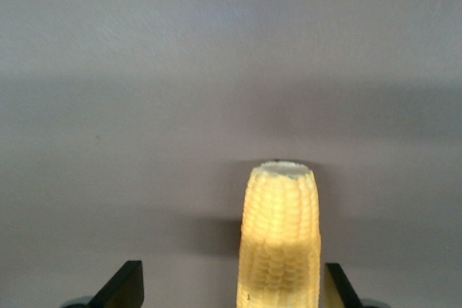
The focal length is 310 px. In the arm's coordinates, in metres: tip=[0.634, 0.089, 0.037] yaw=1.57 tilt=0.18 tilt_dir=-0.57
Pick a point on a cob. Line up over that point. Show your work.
Cob: at (280, 244)
Where the gripper would land: (237, 264)
Error right in the image: about 0.023 m
Error up in the image: about 0.018 m
Image right, in the arm's axes = (cos(yaw), sin(yaw)) = (cos(1.57), sin(1.57)) = (0.001, 1.000)
Image up, in the arm's axes = (-sin(yaw), cos(yaw)) = (-1.000, 0.001)
Move = error right * image right + error up * image up = 0.023 * (0.001, 1.000) + 0.018 * (-1.000, 0.001) = (-0.018, 0.023) m
Goal = tip + move = (0.634, 0.089) + (-0.018, 0.023) = (0.616, 0.112) m
Distance to move = sqrt((-0.018)^2 + 0.023^2) = 0.029 m
Lined up to begin with (within 0.02 m)? 0.029 >= 0.02, so no
